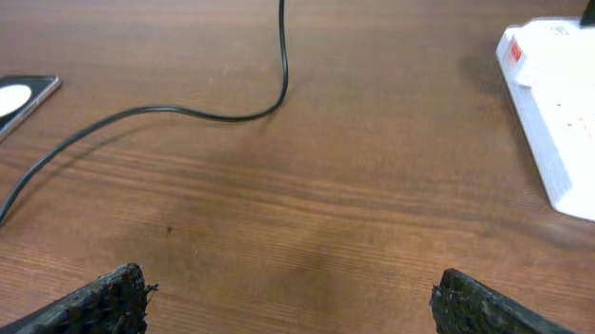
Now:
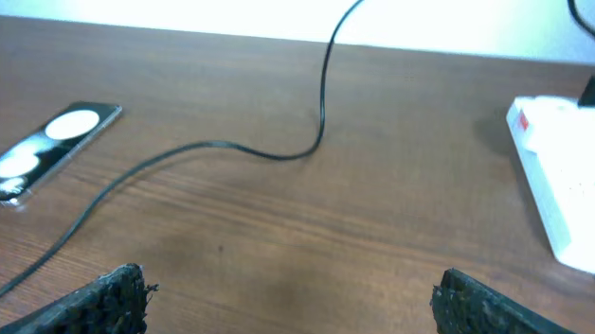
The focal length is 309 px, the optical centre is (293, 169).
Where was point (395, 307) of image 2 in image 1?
[369, 279]
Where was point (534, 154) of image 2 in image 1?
[528, 89]
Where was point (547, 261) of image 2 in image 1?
[543, 211]
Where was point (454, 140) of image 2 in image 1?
[436, 82]
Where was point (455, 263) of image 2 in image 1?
[439, 223]
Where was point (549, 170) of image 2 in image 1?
[545, 106]
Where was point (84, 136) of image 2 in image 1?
[14, 114]
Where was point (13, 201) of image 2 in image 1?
out of view
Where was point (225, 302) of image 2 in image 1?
[173, 291]
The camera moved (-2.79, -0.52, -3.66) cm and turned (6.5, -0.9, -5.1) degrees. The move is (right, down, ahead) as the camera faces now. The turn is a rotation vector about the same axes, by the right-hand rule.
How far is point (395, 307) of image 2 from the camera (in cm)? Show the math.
Same point in image 1: (369, 279)
Lens distortion: small
Without the rotation = (369, 279) rotated by (-6.5, 0.9, 5.1) degrees = (366, 328)
Disparity in x = 366 - 395 = -29 px
Pixels from centre = 366 - 293 = 73 px
Depth = (focal length × move right - pixels from centre × move ahead) / disparity = (309 × (-2.79) - 73 × (-3.66)) / (-29) = (-862.11 - (-267.18)) / (-29) = -594.93 / (-29) = 20.5 cm
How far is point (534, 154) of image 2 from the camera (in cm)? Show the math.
Same point in image 1: (528, 89)
Lens distortion: small
Without the rotation = (528, 89) rotated by (-6.5, 0.9, 5.1) degrees = (536, 146)
Disparity in y = 146 - 154 = -8 px, too small to triangulate
Estimated depth ≈ 27.7 cm
